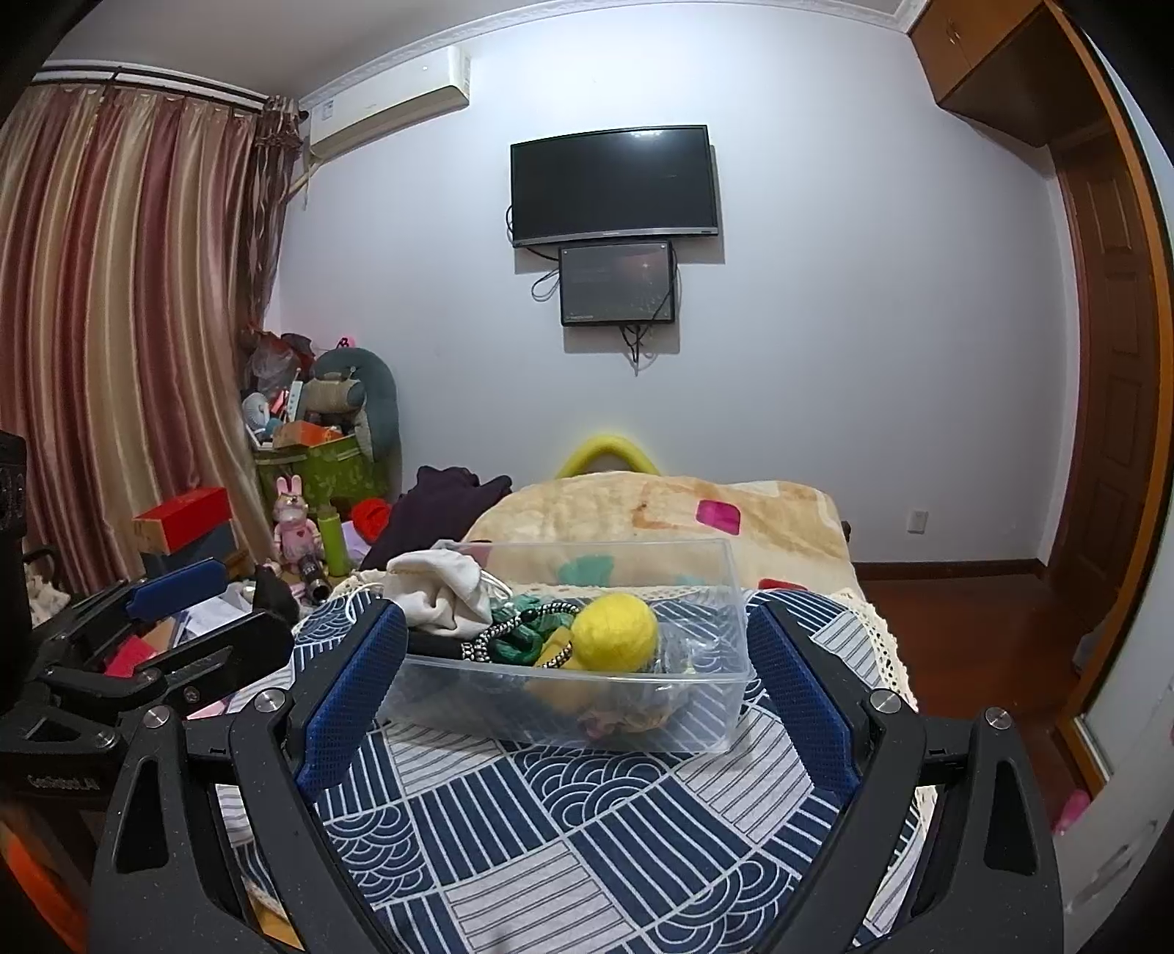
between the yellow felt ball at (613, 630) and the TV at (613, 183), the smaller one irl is the yellow felt ball.
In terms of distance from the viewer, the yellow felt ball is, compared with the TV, closer.
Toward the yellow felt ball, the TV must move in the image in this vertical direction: down.
